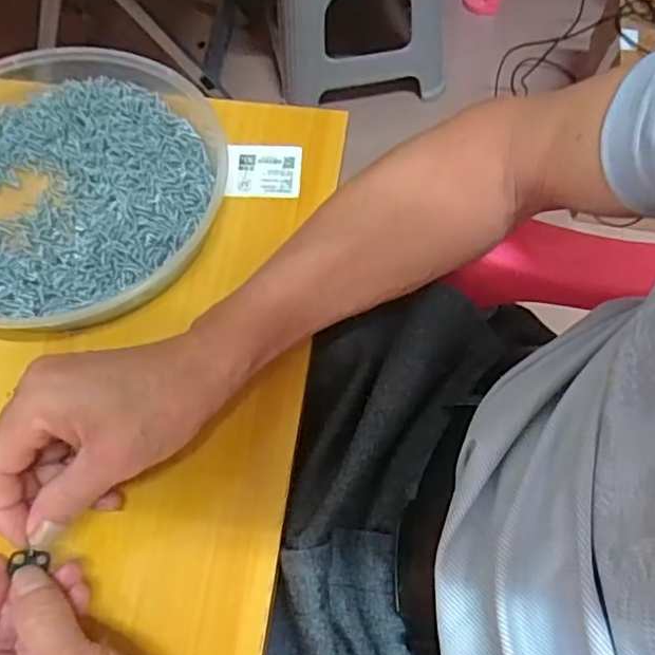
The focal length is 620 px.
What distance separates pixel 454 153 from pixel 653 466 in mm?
211

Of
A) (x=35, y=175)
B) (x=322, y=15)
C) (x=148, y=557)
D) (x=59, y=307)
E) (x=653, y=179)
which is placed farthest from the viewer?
(x=322, y=15)

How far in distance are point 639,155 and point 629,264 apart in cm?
17.3

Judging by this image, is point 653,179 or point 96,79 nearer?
point 653,179

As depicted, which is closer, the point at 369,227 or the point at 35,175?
the point at 369,227

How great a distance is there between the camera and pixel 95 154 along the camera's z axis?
0.469 m

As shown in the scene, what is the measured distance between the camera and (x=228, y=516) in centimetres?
35.5

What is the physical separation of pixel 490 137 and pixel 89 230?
0.885ft

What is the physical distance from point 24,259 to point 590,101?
1.190 ft

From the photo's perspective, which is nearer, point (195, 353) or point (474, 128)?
point (195, 353)

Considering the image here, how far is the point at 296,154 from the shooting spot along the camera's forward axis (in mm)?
483

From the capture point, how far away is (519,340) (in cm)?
48.5

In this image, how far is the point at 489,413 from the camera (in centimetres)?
33.7

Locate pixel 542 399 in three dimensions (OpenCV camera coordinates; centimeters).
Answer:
(11.8, 4.0, 32.6)

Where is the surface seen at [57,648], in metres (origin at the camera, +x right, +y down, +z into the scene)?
(-0.115, 0.139, 0.267)

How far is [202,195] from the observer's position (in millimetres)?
455

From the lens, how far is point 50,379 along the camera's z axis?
294mm

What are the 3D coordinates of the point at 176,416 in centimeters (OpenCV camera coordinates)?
(-7.4, 4.6, 31.6)

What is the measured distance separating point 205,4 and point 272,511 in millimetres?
1215

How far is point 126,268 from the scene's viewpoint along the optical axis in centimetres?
42.4

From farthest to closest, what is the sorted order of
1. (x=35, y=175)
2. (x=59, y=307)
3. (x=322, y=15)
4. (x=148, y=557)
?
1. (x=322, y=15)
2. (x=35, y=175)
3. (x=59, y=307)
4. (x=148, y=557)

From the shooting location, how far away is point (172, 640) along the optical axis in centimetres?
32.6

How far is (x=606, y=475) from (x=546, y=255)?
0.706ft
